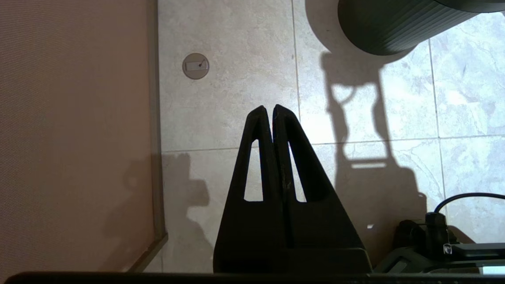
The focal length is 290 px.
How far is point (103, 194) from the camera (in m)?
0.387
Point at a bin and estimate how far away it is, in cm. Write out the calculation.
Position in the image: (394, 15)
Edge pixels: (337, 10), (504, 10)
Span in pixels = 504 - 337 = 167 px
True span ≈ 29.3 cm
Depth = focal length * true span / span in pixels = 290 * 29.3 / 167 = 50.9 cm
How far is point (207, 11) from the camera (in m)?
0.642
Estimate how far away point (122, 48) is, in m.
0.455
